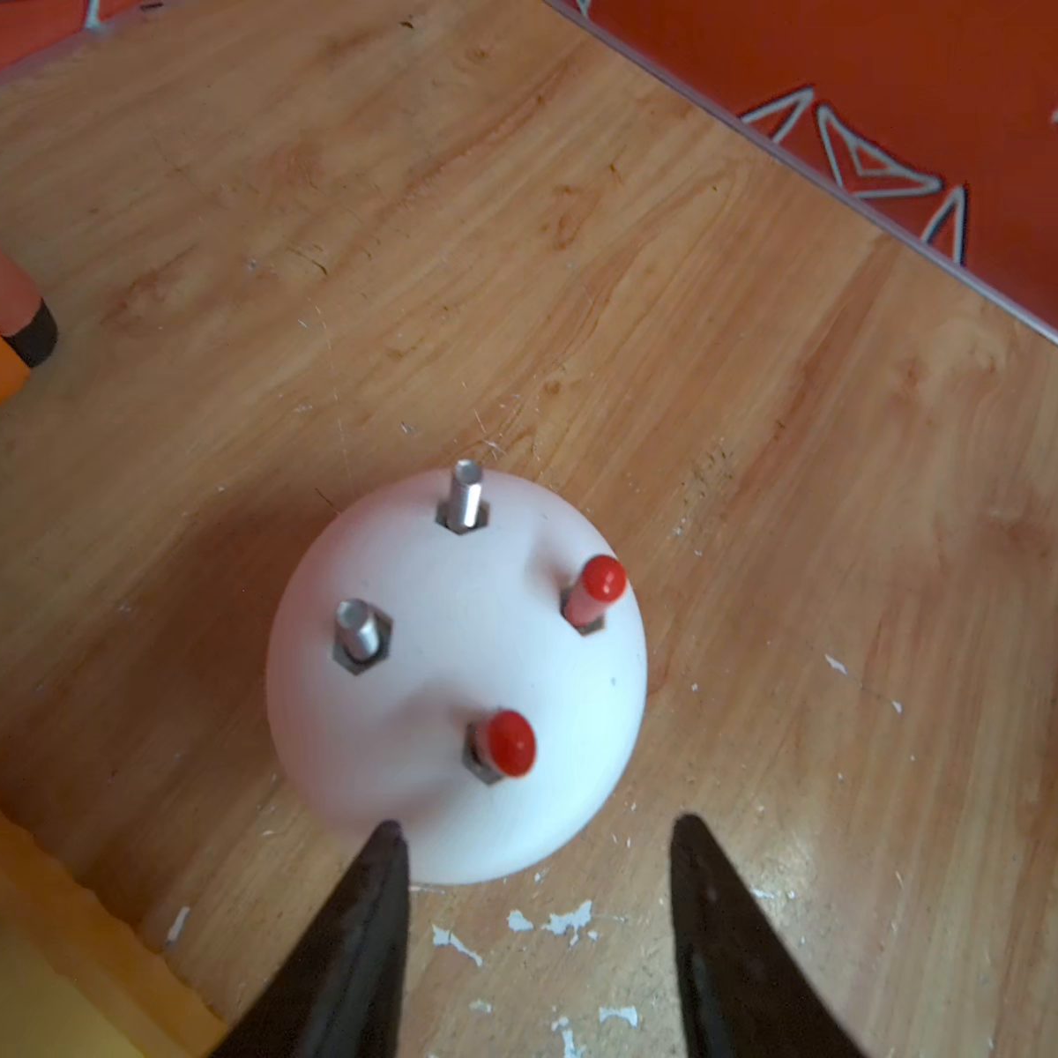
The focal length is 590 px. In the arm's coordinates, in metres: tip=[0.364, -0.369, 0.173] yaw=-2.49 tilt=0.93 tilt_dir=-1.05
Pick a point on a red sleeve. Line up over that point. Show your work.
Red sleeve: at (507, 742)
Spot straight below the gripper: (499, 837)
Gap right in the picture ≈ -0.002 m
Gap up in the picture ≈ 0.017 m
Picture right, in the arm's axes = (cos(yaw), sin(yaw)) = (cos(-2.49), sin(-2.49)) = (-0.795, -0.606)
Picture up, in the arm's axes = (-sin(yaw), cos(yaw)) = (0.606, -0.795)
Move = gap right · picture right + gap up · picture up = -0.002 · (-0.795, -0.606) + 0.017 · (0.606, -0.795) = (0.012, -0.012) m
New position = tip + move = (0.364, -0.369) + (0.012, -0.012) = (0.376, -0.381) m
Length of the move = √(0.012² + (-0.012)²) = 0.017 m
Lined up before the move (within 0.02 m)? 0.017 < 0.02, so yes
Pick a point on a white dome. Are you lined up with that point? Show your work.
White dome: at (484, 641)
Spot straight below the gripper: (499, 837)
Gap right in the picture ≈ -0.005 m
Gap up in the picture ≈ 0.041 m
Picture right, in the arm's axes = (cos(yaw), sin(yaw)) = (cos(-2.49), sin(-2.49)) = (-0.795, -0.606)
Picture up, in the arm's axes = (-sin(yaw), cos(yaw)) = (0.606, -0.795)
Move = gap right · picture right + gap up · picture up = -0.005 · (-0.795, -0.606) + 0.041 · (0.606, -0.795) = (0.029, -0.030) m
New position = tip + move = (0.364, -0.369) + (0.029, -0.030) = (0.393, -0.399) m
Length of the move = √(0.029² + (-0.030)²) = 0.042 m
Lined up (within 0.02 m)? 0.042 ≥ 0.02, so no
